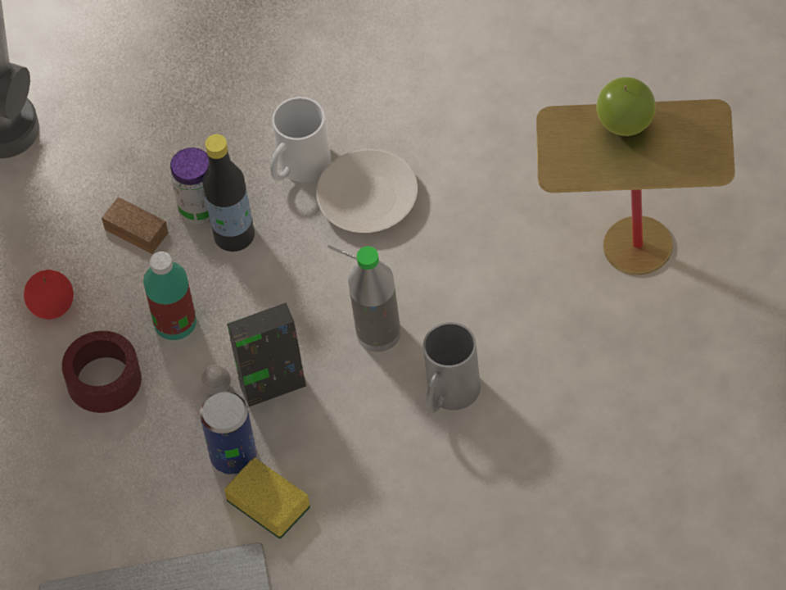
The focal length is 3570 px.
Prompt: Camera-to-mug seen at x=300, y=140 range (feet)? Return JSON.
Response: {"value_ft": 16.8}

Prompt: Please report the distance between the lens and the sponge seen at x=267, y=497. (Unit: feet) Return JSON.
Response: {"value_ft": 16.0}

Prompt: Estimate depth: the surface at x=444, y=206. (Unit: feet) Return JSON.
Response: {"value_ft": 17.0}

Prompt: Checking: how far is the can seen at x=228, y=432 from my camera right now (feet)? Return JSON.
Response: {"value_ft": 15.9}

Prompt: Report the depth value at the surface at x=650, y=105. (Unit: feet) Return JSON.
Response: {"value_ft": 15.9}

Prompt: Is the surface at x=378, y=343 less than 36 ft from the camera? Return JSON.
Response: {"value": true}

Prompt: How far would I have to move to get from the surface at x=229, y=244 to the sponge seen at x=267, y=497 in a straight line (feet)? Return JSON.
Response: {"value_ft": 1.4}

